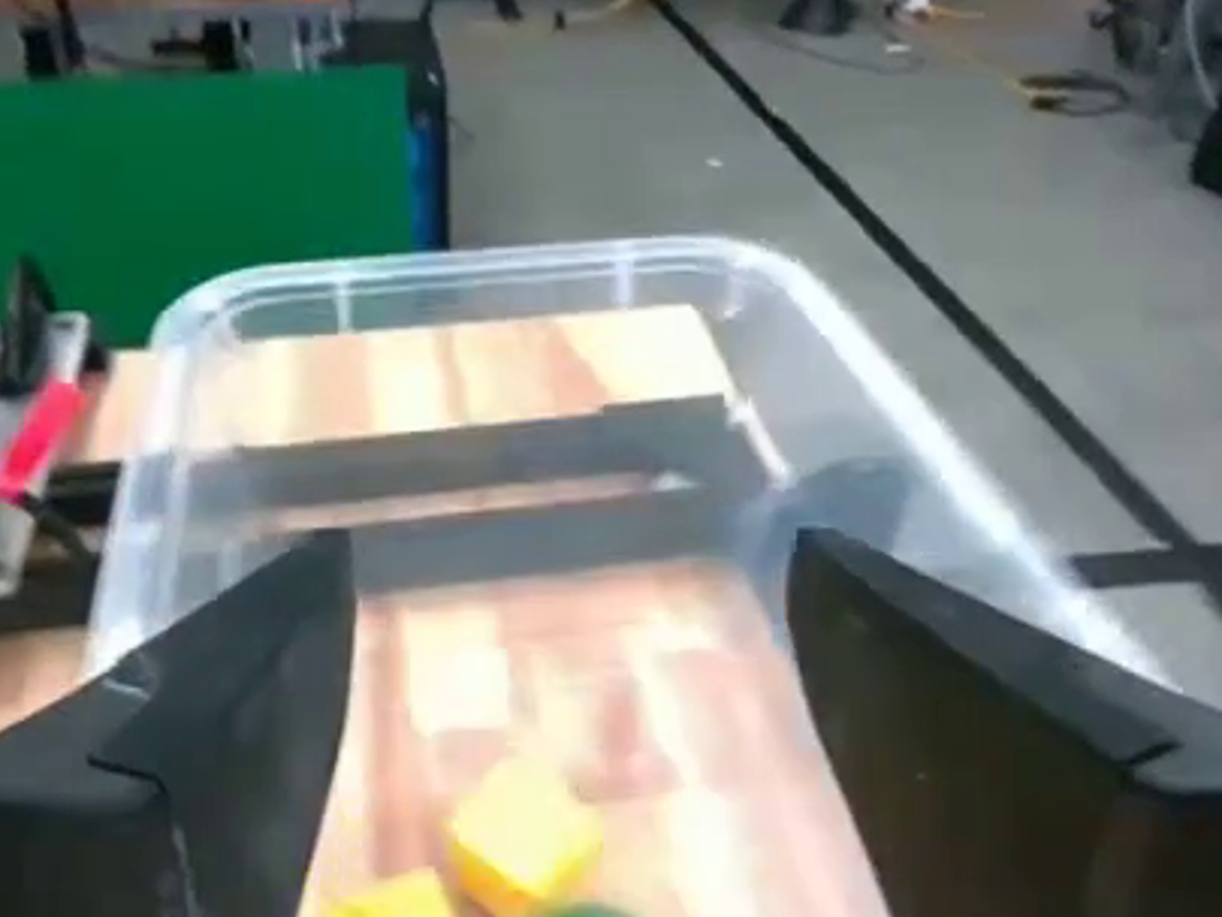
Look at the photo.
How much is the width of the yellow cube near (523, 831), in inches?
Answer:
1.5 inches
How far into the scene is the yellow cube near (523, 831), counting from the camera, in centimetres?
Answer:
27.5 centimetres
